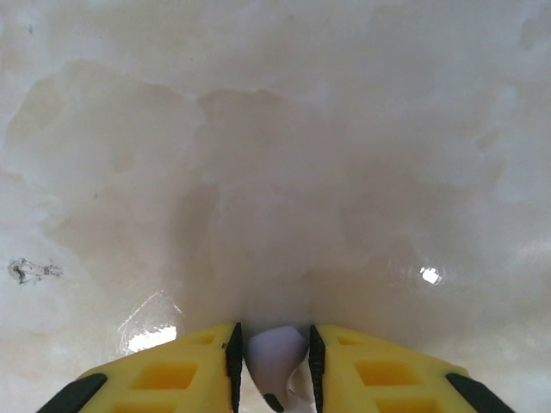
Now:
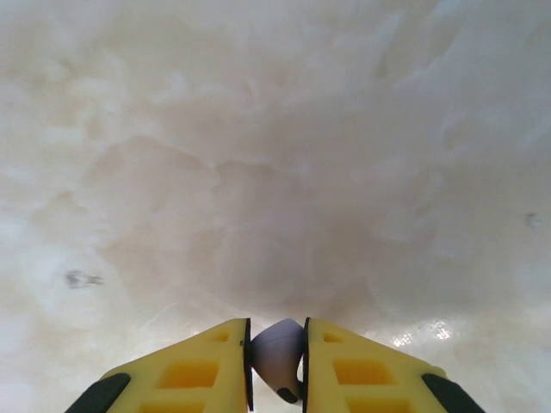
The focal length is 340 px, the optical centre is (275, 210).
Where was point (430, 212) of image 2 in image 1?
[498, 141]
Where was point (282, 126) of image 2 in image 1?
[289, 31]
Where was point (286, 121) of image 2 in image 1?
[293, 23]
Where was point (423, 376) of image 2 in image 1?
on the gripper
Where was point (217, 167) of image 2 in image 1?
[199, 100]
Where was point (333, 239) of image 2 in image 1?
[367, 189]
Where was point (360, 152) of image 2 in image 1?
[401, 63]
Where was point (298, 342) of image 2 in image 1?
on the gripper
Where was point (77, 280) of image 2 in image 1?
[24, 273]
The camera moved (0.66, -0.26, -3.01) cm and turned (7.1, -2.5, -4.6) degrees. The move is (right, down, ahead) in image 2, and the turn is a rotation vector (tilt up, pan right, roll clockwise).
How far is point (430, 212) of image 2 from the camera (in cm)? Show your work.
In image 1: (498, 141)
Lens distortion: small
Without the rotation = (498, 141) rotated by (-7.1, 2.5, 4.6) degrees = (520, 201)
Shift in x = 520 − 430 = 90 px
Pixels from centre = 520 − 275 = 245 px
Depth = (focal length × move right − pixels from centre × move ahead) ÷ shift = (340 × 0.66 − 245 × (-3.01)) ÷ 90 = (224.4 − (-737.45)) ÷ 90 = 961.85 ÷ 90 = 10.7 cm
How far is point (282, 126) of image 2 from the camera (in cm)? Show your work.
In image 1: (289, 31)
Lens distortion: small
Without the rotation = (289, 31) rotated by (-7.1, 2.5, 4.6) degrees = (315, 83)
Shift in y = 83 − 126 = -43 px
Pixels from centre = 83 − 210 = -127 px
Depth = (focal length × move down − pixels from centre × move ahead) ÷ shift = (340 × (-0.26) − (-127) × (-3.01)) ÷ (-43) = (-88.4 − 382.27) ÷ (-43) = -470.67 ÷ (-43) = 10.9 cm
